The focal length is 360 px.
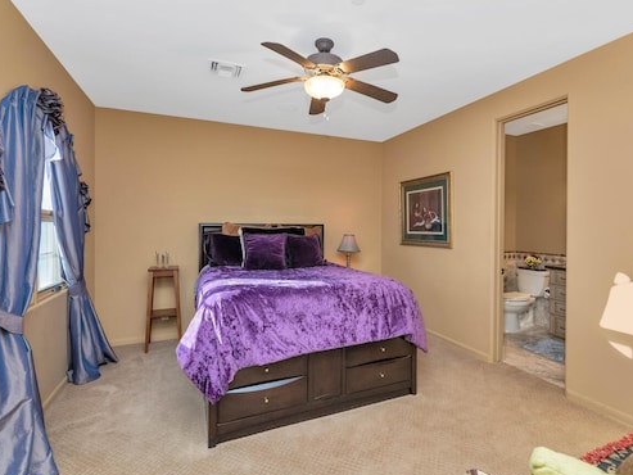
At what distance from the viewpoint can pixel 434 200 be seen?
423 centimetres

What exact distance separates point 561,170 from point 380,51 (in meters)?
3.86

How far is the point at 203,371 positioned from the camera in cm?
225

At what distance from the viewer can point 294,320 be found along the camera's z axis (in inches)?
97.0

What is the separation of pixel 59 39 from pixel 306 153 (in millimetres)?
2839

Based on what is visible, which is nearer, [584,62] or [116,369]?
[584,62]

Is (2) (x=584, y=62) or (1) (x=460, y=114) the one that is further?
(1) (x=460, y=114)

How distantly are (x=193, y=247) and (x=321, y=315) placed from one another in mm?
2485

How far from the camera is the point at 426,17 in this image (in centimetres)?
219

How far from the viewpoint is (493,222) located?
3425mm

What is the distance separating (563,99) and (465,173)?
115 cm

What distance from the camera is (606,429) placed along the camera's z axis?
2271 millimetres

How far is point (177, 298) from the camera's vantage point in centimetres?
405

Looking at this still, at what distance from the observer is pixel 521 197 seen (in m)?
5.03

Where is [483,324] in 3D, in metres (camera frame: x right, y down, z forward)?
(1.69, 0.87, 3.55)

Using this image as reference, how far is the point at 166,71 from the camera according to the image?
310 centimetres

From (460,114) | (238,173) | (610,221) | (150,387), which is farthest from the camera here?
(238,173)

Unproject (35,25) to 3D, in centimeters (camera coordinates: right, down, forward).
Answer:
(-180, -137, 246)

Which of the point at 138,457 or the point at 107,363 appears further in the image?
the point at 107,363

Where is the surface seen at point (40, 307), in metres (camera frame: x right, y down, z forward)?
(-1.93, 0.49, 2.71)

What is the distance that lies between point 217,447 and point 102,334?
198cm

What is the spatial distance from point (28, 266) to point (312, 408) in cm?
192

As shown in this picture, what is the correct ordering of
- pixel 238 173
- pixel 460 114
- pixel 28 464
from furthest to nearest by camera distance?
1. pixel 238 173
2. pixel 460 114
3. pixel 28 464
